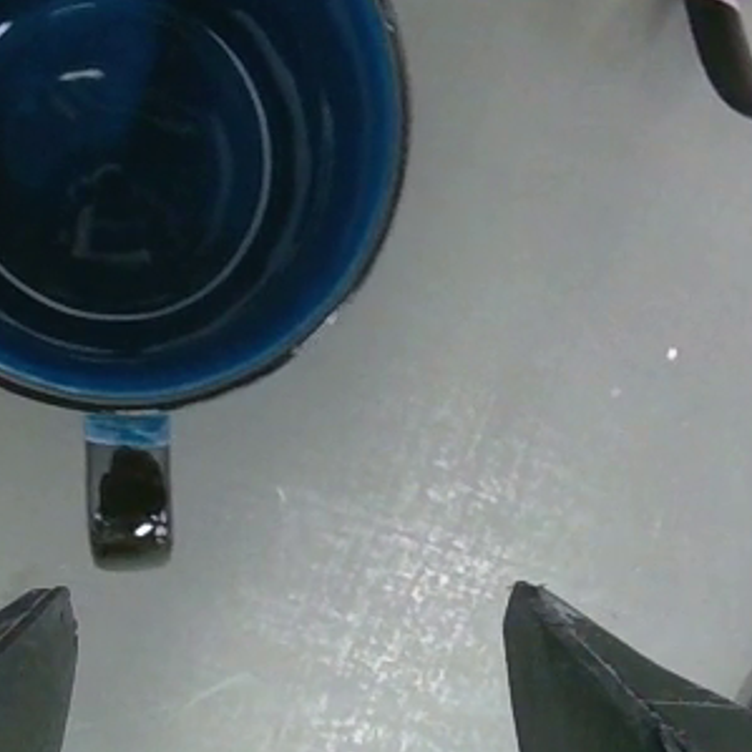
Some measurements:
Not the length, the width: how wide is the handle near (x=129, y=446)?
14 mm
Can you see whether the mug near (x=111, y=109) or the handle near (x=129, y=446) is farther from the camera?
1. the mug
2. the handle
1.
